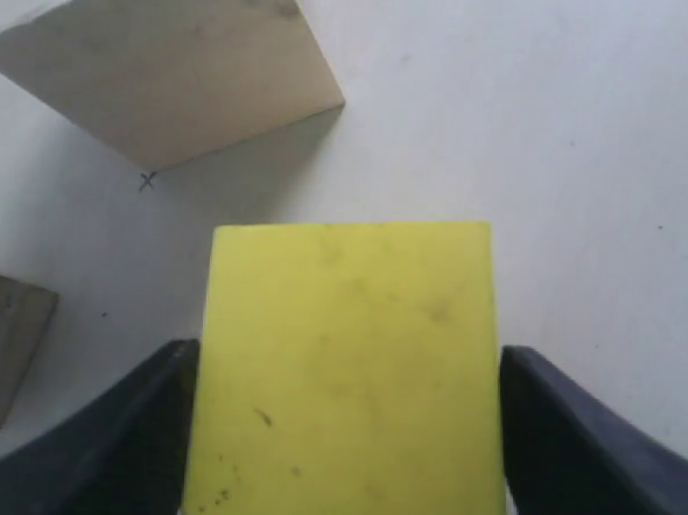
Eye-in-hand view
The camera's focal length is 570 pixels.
Tell me how far into the scene the spot at pixel (469, 58) sits, measured from the camera. A rough figure will do. Say it as you would aloud.
Answer:
one hundred ninety-three millimetres
Tell me how far into the scene the spot at pixel (55, 199) sits, measured from the camera. A rough figure will do. Say it as you would aloud.
Answer:
two hundred twenty-three millimetres
Tell me how far into the scene the spot at pixel (580, 175) sits, measured from the camera. A rough figure will do. Say it as you would aloud.
Answer:
one hundred seventy-three millimetres
Tell me how far into the scene the spot at pixel (212, 502) sits, measured from the camera. A rough figure will do. Say it as you would aloud.
Answer:
one hundred two millimetres
